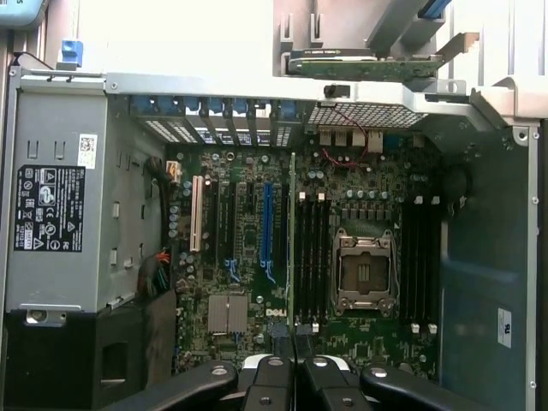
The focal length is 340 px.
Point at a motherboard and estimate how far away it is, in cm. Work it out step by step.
Location: (309, 239)
Opposite edges: (170, 250), (435, 256)
Span in pixels = sqrt((435 - 170)^2 + (256 - 250)^2) = 265 px
True span ≈ 30.7 cm
Distance from the camera = focal length * true span / span in pixels = 340 * 30.7 / 265 = 39.4 cm
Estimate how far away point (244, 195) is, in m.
0.397
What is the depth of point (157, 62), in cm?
41.8
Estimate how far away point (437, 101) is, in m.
0.274
